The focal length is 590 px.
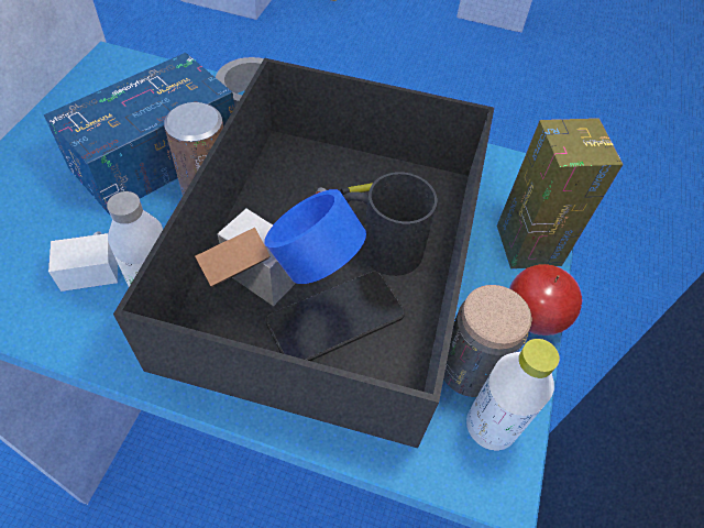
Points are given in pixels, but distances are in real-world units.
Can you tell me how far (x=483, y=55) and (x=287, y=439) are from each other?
2.28m

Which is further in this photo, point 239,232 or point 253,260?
point 239,232

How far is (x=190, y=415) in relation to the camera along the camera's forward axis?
1.981 feet

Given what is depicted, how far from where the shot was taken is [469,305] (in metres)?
0.55

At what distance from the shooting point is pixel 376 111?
77.4 centimetres

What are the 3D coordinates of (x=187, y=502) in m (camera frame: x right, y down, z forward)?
(-0.393, 0.569, 1.408)

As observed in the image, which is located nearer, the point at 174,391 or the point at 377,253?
the point at 174,391

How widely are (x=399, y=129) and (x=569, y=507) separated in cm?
91.1

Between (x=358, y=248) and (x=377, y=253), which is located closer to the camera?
(x=358, y=248)

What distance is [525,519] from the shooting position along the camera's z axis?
0.56m

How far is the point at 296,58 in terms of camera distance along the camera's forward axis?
2.43 meters

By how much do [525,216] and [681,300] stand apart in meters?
0.49

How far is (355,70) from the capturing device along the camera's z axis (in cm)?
240.3

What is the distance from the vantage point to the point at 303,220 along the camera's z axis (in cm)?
63.1

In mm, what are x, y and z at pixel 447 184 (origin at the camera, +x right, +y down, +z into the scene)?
(131, -110, 810)

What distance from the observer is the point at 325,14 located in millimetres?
2623

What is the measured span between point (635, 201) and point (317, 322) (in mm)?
1766
